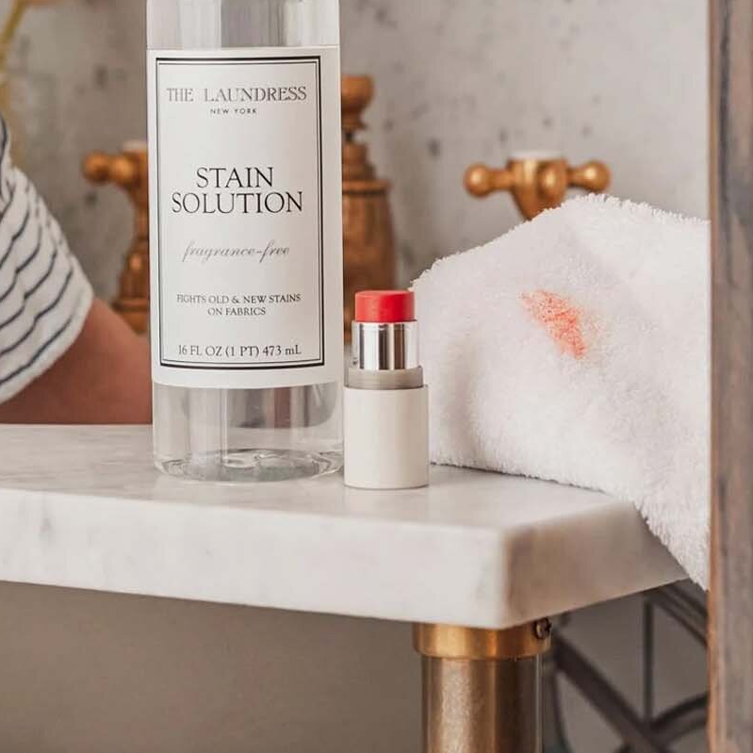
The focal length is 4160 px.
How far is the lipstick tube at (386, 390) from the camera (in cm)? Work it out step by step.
Edges: (386, 290), (386, 490)
True size ≈ 6.5 cm
Apparent size = 490 - 290 = 200 px
Distance = focal length * true size / apparent size = 4160 * 6.5 / 200 = 135.2 cm
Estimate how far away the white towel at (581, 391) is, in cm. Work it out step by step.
Edges: (698, 219), (701, 586)
True size ≈ 12.1 cm
Apparent size = sqrt((701 - 698)^2 + (586 - 219)^2) = 367 px
Distance = focal length * true size / apparent size = 4160 * 12.1 / 367 = 137.2 cm
